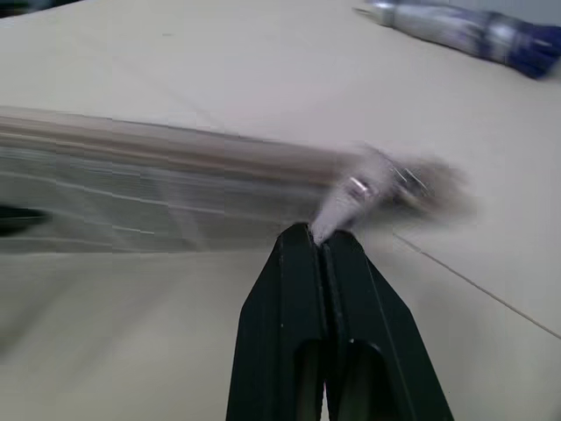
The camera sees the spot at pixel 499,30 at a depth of 38.9 cm.
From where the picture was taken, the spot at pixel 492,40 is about 39.6 cm away.
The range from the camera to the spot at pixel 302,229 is 8.1 cm.
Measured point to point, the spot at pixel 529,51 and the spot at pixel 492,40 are 4.2 cm apart.
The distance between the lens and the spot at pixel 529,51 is 37.3 cm.
